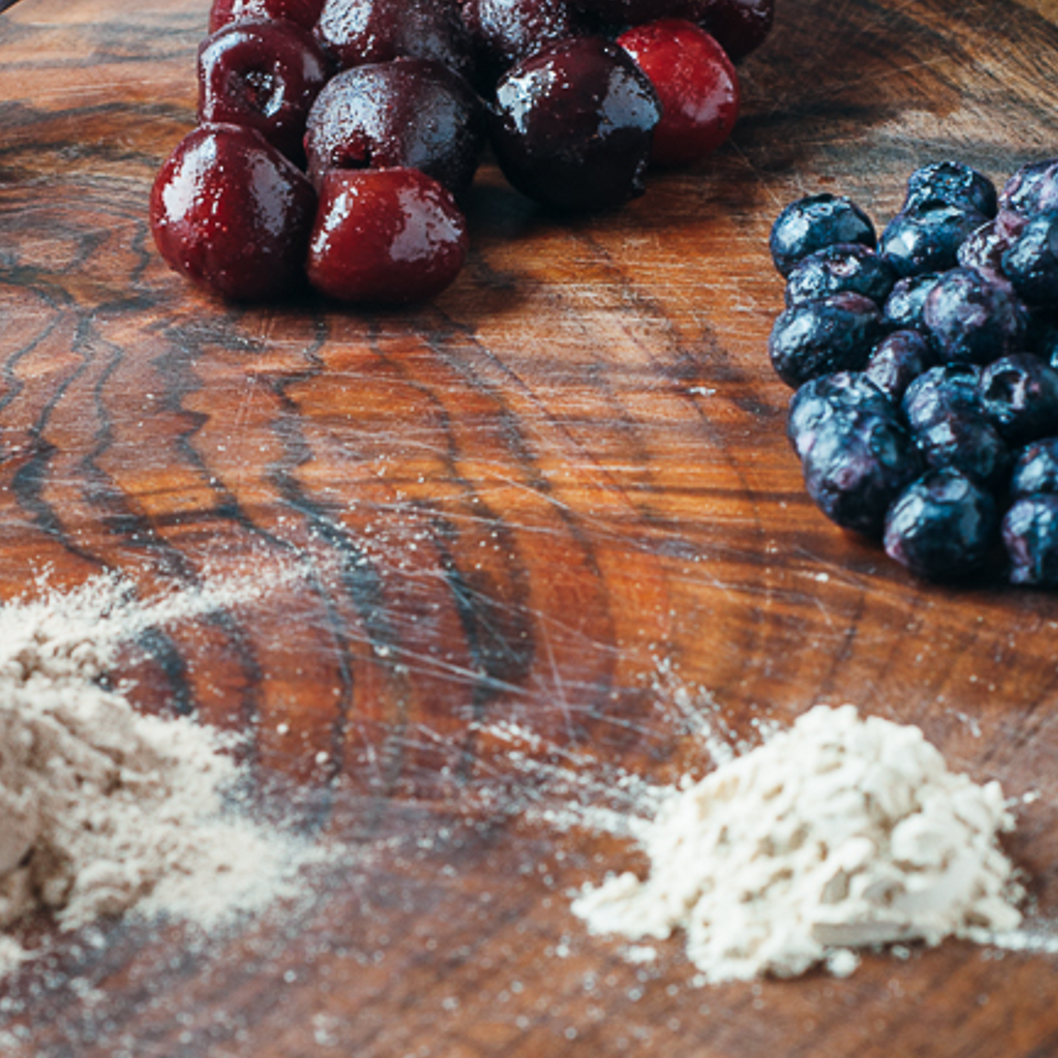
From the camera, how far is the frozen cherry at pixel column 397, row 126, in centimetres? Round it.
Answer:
Roughly 41 cm
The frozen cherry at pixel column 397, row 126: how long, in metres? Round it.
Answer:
Roughly 0.02 m
